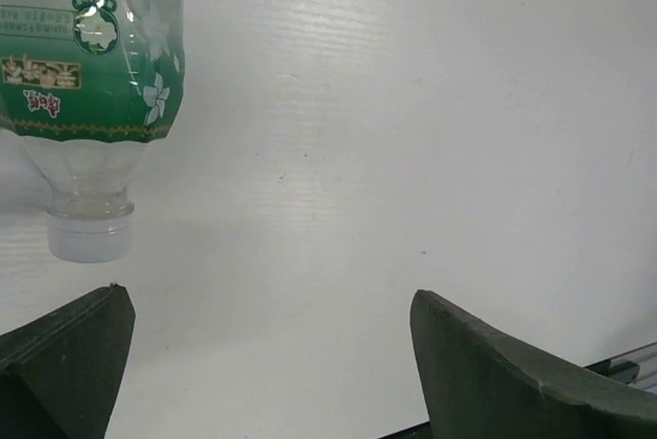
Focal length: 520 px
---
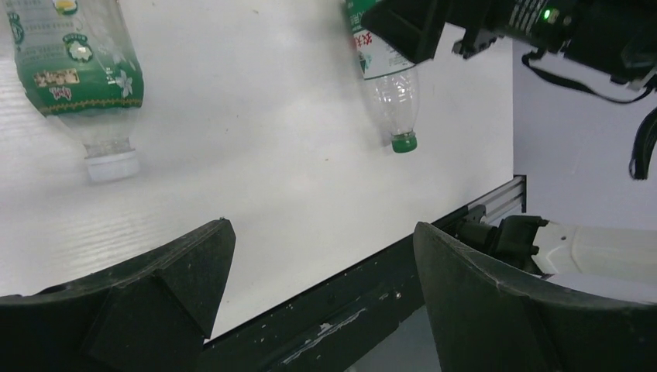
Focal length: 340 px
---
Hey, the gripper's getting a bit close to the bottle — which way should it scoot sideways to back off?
right
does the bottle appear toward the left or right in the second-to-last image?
left
